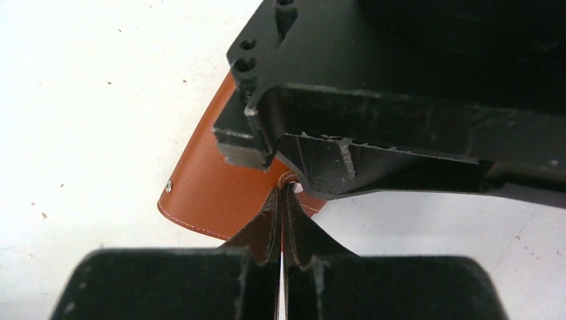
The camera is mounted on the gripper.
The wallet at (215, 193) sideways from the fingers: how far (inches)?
Left 1.4 inches
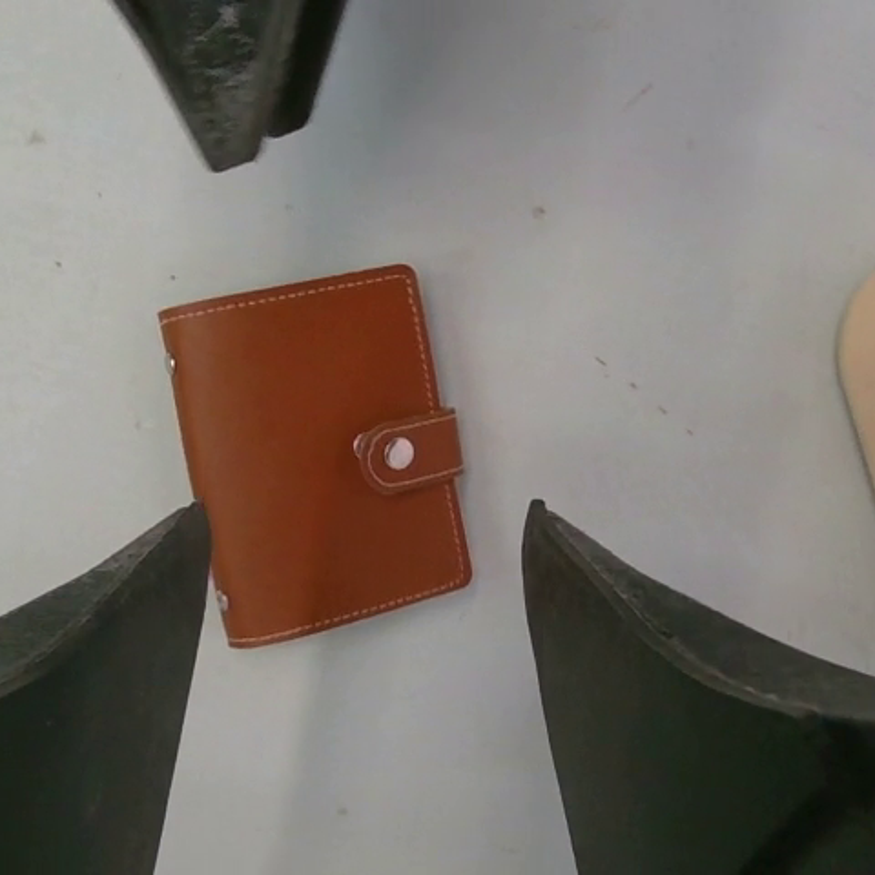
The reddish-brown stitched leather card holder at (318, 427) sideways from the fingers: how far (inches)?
Left 0.6 inches
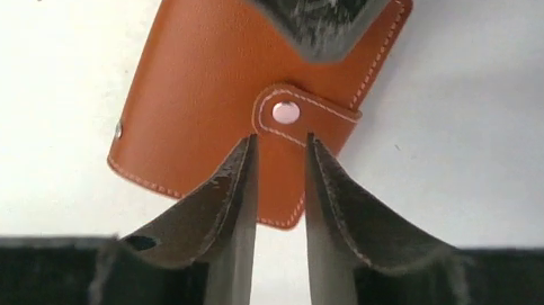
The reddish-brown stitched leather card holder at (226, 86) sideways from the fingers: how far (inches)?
Left 0.7 inches
